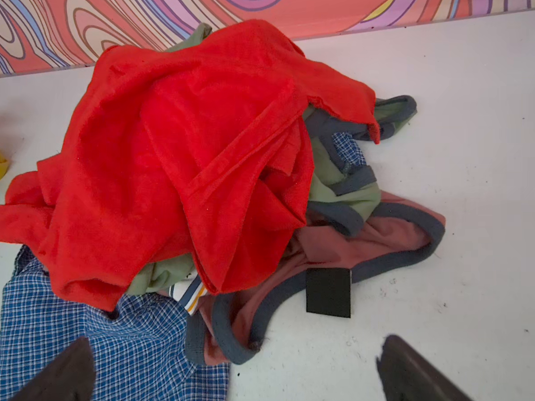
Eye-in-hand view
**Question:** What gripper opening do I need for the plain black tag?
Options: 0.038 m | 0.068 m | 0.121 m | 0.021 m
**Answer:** 0.038 m

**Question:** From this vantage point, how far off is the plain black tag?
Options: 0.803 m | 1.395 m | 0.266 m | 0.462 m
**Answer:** 0.266 m

